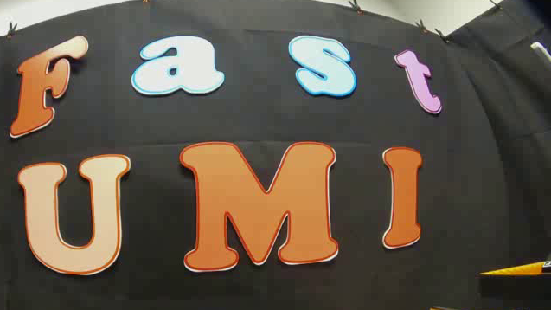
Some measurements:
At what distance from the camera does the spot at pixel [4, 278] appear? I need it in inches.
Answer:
roughly 14.8 in
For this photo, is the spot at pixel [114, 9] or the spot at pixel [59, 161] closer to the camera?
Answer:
the spot at pixel [59, 161]
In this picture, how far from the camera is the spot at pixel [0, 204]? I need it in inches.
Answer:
roughly 17.5 in
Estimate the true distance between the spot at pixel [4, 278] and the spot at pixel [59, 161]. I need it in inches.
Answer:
roughly 15.8 in
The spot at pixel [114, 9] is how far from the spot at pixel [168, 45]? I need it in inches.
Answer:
roughly 12.6 in
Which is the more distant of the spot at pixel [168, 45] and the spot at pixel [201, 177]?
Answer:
the spot at pixel [168, 45]
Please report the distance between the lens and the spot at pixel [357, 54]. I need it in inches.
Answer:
roughly 34.2 in
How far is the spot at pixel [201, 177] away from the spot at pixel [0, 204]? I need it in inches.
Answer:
roughly 22.3 in
